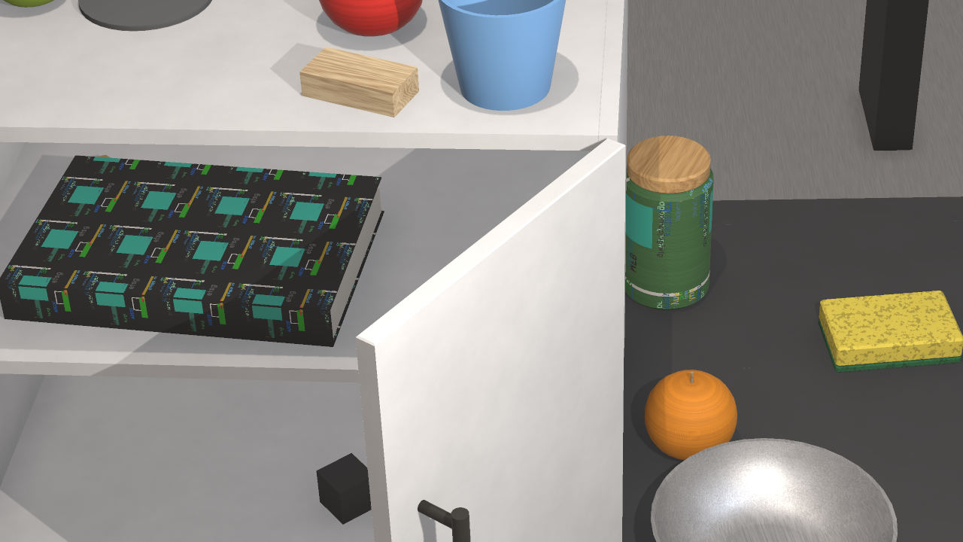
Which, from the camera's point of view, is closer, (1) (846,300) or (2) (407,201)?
(2) (407,201)

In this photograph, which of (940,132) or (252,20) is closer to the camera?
(252,20)

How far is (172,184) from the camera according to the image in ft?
5.006

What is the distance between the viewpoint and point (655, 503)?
150.6cm

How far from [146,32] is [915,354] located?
712mm

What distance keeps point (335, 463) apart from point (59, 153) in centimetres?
34.4

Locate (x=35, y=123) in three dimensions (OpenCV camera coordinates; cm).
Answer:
(-28.9, -9.5, 129.2)

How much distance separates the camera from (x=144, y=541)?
1.540 metres

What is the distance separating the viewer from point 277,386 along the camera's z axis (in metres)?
1.685

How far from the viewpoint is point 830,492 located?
1542 mm

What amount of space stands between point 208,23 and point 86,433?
421mm

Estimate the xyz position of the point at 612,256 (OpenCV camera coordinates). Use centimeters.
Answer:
(8.5, -0.9, 128.6)

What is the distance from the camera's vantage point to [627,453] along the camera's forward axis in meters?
1.619

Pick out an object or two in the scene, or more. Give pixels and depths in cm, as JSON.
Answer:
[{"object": "jar", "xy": [668, 222], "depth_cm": 170.6}, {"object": "block", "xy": [344, 488], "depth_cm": 153.2}]

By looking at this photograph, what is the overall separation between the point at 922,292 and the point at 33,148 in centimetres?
76.8

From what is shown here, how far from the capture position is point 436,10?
4.574 ft

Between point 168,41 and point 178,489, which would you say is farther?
point 178,489

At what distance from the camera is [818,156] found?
3363mm
